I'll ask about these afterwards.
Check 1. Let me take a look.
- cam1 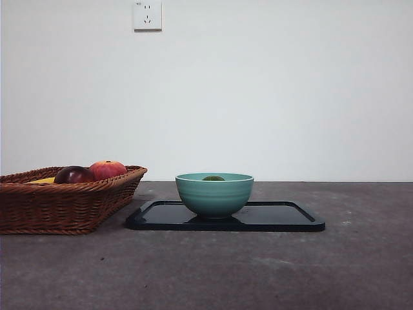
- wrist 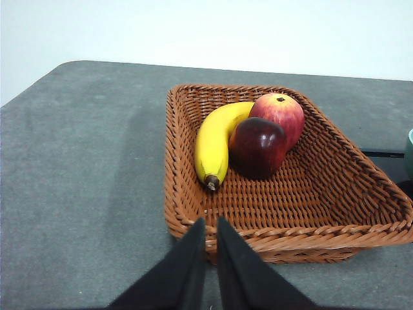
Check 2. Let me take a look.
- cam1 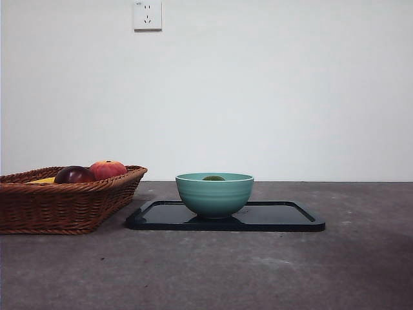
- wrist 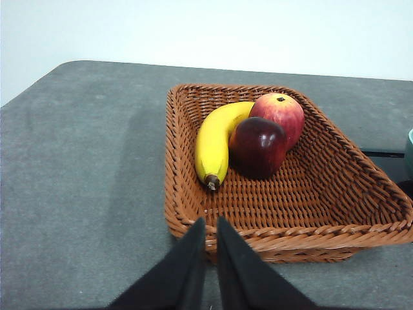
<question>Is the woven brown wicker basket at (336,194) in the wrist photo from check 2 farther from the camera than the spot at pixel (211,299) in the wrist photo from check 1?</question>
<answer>Yes.</answer>
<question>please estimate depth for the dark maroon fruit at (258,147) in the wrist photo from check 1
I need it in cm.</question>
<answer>30.3</answer>
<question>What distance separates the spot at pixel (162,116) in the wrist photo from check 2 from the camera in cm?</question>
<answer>47.7</answer>
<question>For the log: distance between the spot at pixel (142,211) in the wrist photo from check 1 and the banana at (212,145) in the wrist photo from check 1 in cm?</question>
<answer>10.0</answer>
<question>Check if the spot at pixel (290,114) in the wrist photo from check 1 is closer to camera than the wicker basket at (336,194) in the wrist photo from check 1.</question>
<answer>No.</answer>
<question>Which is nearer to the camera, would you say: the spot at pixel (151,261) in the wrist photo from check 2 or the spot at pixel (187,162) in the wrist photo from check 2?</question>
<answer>spot at pixel (151,261) in the wrist photo from check 2</answer>
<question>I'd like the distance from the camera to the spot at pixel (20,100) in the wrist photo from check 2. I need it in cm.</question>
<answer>49.0</answer>
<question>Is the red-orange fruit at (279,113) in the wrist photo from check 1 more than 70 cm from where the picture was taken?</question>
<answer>No.</answer>
